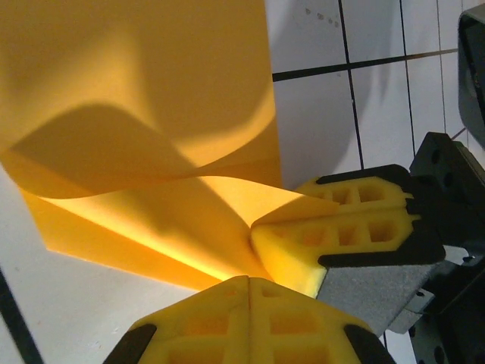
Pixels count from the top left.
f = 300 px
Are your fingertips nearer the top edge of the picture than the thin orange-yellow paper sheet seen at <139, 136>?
No.
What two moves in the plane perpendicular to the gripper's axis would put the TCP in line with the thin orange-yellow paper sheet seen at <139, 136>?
Left 0.04 m / up 0.04 m.
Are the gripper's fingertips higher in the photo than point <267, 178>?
No.
